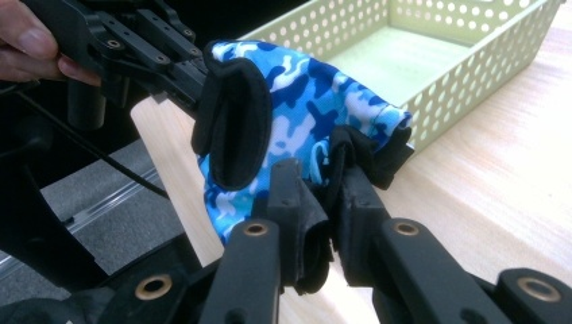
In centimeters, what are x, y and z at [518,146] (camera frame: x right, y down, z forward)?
(19.6, -1.3, 24.4)

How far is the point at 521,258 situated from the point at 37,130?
0.484 metres

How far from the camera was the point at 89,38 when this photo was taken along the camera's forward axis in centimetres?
15.0

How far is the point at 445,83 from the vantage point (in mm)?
217

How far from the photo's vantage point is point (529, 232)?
0.649ft

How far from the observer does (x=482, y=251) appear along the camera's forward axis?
0.645 feet

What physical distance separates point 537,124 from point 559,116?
0.020 meters

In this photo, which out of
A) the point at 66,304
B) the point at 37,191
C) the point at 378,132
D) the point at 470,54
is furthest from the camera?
the point at 37,191

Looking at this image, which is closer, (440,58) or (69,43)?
(69,43)

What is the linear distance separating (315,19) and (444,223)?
0.906 feet

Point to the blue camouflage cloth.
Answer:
(310, 107)

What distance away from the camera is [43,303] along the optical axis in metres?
0.329

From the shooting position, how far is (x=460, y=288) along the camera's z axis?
0.050 m

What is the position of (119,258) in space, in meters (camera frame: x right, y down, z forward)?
(-0.592, 0.345, 1.039)

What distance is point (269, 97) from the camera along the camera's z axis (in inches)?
3.77

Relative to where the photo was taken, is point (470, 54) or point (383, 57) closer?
point (470, 54)

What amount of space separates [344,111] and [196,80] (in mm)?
101

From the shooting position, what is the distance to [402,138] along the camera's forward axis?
0.279 ft
